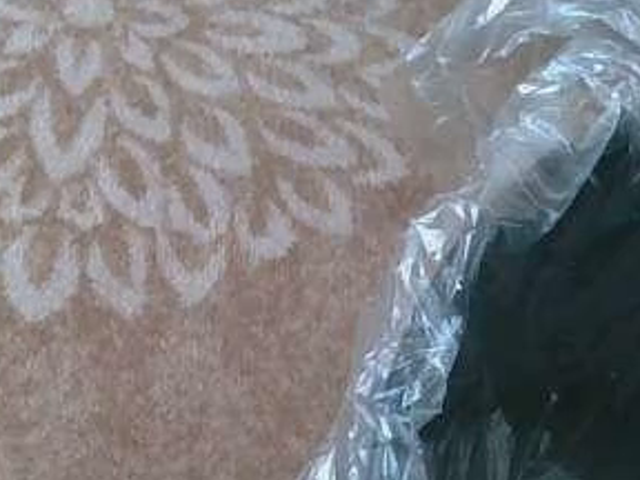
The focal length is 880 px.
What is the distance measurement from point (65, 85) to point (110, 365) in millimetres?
188

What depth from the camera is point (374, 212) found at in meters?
0.54

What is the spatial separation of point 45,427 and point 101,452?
0.03m

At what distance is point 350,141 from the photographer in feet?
1.86

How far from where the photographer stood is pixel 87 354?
0.46 meters

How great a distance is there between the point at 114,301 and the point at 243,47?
0.20 meters

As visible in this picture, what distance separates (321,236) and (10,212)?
179 mm

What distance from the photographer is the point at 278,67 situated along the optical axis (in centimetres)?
58.5

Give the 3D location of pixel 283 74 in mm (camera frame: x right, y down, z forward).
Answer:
(-24, -107, 584)

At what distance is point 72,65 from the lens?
1.813 feet

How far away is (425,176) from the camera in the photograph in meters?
0.57

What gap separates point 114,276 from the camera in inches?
19.03

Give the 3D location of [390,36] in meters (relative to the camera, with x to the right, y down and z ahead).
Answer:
(0.048, -0.138, 0.620)

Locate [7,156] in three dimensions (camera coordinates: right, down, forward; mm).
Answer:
(-181, -48, 509)

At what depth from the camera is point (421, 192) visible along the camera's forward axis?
1.841 ft

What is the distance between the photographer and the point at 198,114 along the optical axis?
0.55 m

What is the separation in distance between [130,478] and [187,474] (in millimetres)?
29

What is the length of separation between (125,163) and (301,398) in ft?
0.58
